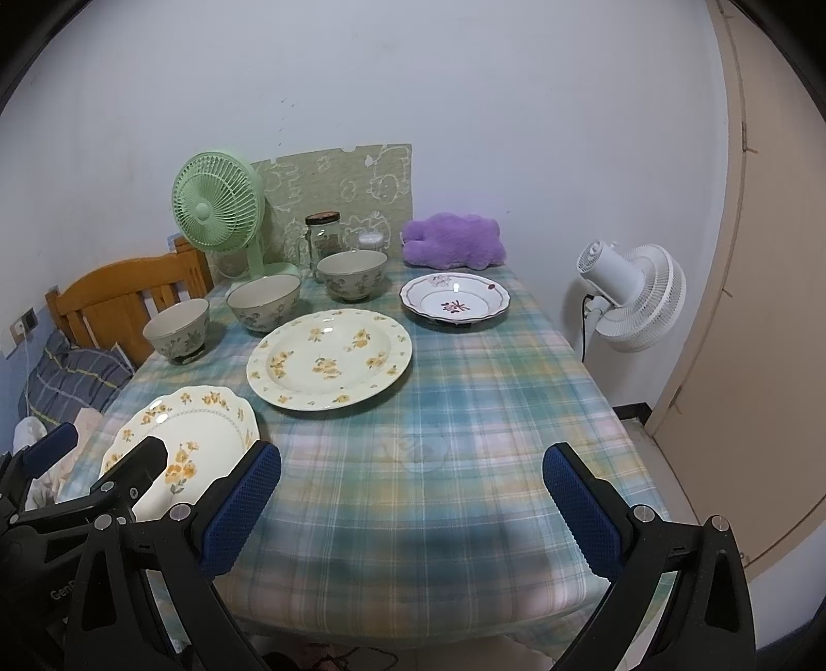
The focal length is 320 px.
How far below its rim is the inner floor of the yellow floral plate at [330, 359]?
0.03 m
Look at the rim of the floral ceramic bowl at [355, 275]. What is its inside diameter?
0.11 m
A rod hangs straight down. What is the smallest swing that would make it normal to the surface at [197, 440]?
6 degrees
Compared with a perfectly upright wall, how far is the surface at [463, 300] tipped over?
84 degrees
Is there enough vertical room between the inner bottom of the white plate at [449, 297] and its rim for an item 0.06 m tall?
No
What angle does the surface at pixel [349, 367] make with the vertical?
86 degrees
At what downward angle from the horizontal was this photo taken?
32 degrees
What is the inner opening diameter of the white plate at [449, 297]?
0.16 m
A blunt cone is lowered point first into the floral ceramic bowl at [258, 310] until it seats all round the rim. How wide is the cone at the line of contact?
0.11 m
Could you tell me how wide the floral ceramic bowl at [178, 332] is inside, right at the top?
0.11 m
